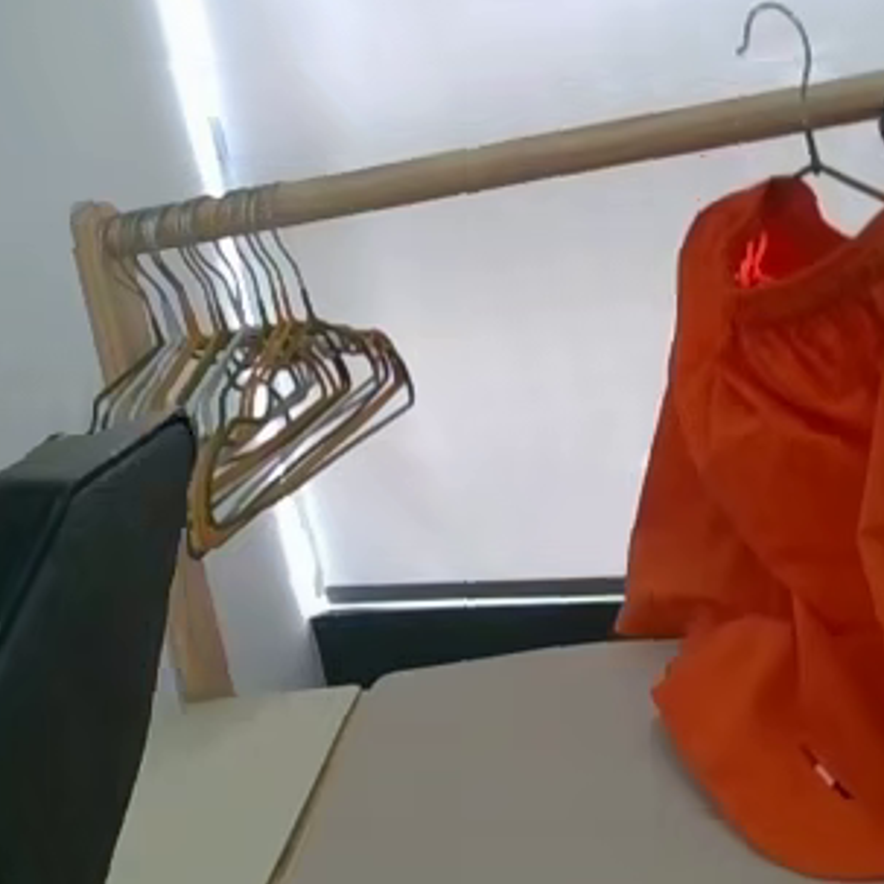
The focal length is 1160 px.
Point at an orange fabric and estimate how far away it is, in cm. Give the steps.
Location: (838, 701)
Edge pixels: (824, 875), (858, 234)
Apparent size = √((858 − 824)² + (875 − 234)²) = 642 px
True size ≈ 30.2 cm
Depth = focal length × true size / apparent size = 1160 × 30.2 / 642 = 54.6 cm
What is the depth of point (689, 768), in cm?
58.4
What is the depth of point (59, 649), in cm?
7.3
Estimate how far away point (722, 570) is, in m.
0.719
